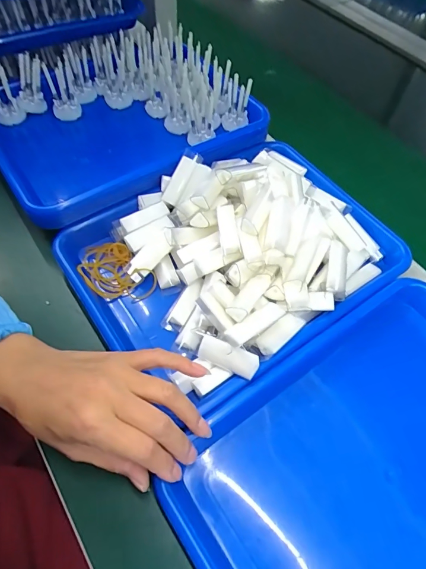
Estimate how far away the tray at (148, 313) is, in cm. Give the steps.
Edges: (106, 347), (333, 181)
Physical span ≈ 29.8 cm
Span in pixels = √((333 − 106)² + (347 − 181)²) = 281 px
Focal length ≈ 370 px
Distance from the camera = focal length × physical span ÷ span in pixels = 370 × 29.8 ÷ 281 = 39.2 cm
